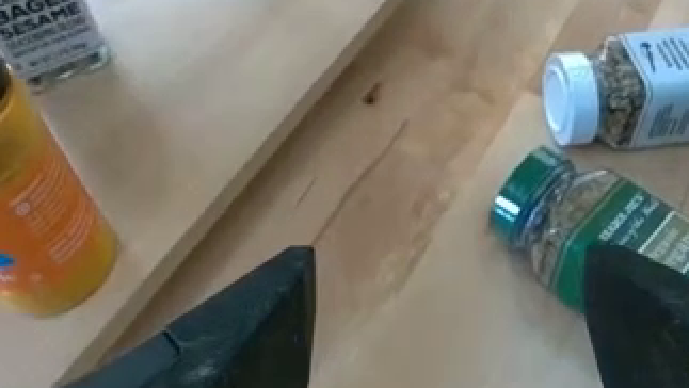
Seen from the wrist camera, the white-lidded spice jar at column 677, row 86 is offset from the fingertips by 12.2 centimeters to the right.
